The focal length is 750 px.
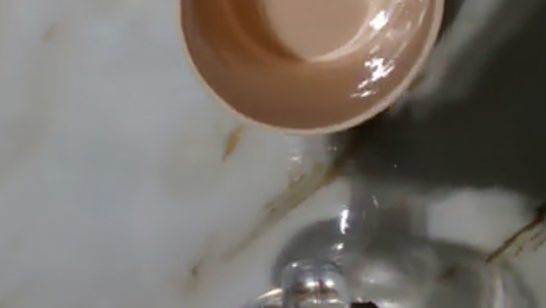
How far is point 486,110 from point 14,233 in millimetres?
242

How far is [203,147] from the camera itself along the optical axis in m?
0.363

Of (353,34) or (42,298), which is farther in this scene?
(42,298)

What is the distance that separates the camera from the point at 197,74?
0.795 feet

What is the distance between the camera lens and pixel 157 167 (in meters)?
0.368

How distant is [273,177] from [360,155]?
4.2 centimetres

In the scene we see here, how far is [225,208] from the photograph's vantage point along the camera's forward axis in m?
0.373

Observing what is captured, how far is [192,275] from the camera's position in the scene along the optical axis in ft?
1.266

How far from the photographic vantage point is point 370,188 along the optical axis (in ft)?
1.194

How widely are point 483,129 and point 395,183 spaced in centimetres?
4.6

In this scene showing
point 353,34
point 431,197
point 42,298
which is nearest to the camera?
point 353,34

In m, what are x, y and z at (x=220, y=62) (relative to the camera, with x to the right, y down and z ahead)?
(-0.019, -0.034, 0.275)

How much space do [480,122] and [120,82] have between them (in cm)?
16.6

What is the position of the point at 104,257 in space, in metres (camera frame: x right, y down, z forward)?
(-0.088, 0.054, 0.387)

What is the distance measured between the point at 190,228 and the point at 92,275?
6.1 cm

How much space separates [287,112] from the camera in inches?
10.54

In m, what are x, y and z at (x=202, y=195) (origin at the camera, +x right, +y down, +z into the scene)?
(-0.035, 0.021, 0.371)

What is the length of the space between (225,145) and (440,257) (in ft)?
0.381

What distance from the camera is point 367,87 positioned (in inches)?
10.88

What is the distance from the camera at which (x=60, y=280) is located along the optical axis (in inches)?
15.47

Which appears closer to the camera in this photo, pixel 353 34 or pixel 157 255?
pixel 353 34

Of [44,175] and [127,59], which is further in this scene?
[44,175]

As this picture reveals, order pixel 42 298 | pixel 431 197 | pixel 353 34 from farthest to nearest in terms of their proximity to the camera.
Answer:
pixel 42 298
pixel 431 197
pixel 353 34
